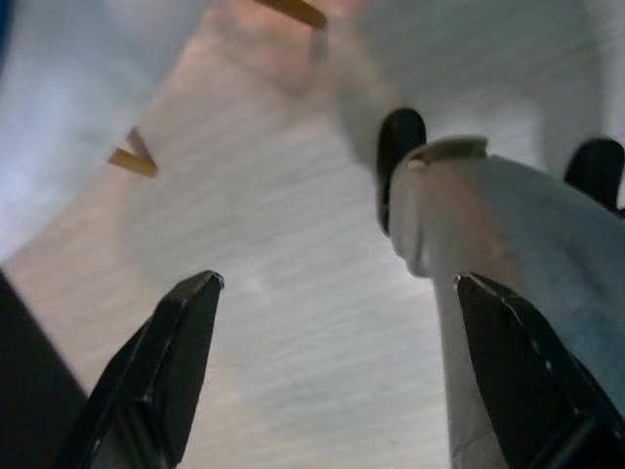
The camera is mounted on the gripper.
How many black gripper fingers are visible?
There are two black gripper fingers.
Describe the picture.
A blurry view past a black gripper shows a pale floor, a long grey shape with dark rounded ends beyond it on the right, and small brown leg-like pieces by a pale surface at the upper left.
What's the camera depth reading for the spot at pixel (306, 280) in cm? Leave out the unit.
64.9
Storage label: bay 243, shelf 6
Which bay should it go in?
Bay 243
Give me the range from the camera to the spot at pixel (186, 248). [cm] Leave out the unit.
64.0
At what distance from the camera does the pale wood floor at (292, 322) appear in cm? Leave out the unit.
68.1
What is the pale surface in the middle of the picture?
Floor
